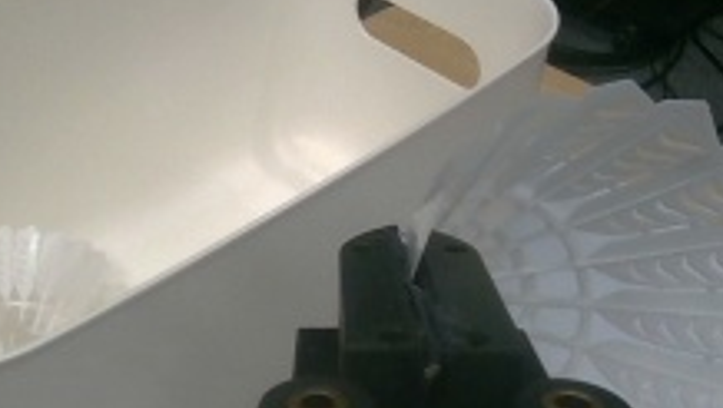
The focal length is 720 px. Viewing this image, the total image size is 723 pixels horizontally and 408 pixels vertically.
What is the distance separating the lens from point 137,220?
1.296 feet

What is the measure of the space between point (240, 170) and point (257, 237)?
234mm

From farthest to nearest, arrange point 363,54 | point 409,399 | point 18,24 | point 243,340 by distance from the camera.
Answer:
point 363,54, point 18,24, point 243,340, point 409,399

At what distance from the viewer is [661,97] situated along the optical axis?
155.6 cm

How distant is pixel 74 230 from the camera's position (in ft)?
1.232

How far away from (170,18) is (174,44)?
15 mm

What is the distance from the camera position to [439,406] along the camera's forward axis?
7.8 cm

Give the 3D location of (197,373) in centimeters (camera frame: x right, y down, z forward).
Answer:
(-5.1, 5.3, 21.9)

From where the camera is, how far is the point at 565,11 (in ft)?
4.969

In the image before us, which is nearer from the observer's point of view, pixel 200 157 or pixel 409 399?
pixel 409 399

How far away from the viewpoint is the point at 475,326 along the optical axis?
0.083 meters

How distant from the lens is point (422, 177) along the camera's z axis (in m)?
0.245

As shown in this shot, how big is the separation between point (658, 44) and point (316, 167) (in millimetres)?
1438

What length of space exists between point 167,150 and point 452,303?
13.01 inches

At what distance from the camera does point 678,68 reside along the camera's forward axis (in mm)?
1638

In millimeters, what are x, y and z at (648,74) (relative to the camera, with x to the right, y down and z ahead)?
(623, -279, 1617)

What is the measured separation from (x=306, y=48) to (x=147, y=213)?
128 mm

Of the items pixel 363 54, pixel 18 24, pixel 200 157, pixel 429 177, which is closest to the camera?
pixel 429 177

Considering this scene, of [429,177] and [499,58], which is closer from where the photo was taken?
[429,177]

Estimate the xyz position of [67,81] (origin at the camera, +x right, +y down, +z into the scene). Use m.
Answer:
(-0.138, -0.057, 0.336)

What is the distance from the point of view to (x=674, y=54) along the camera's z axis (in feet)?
5.456

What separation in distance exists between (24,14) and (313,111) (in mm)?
168

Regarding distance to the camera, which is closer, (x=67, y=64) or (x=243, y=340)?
(x=243, y=340)
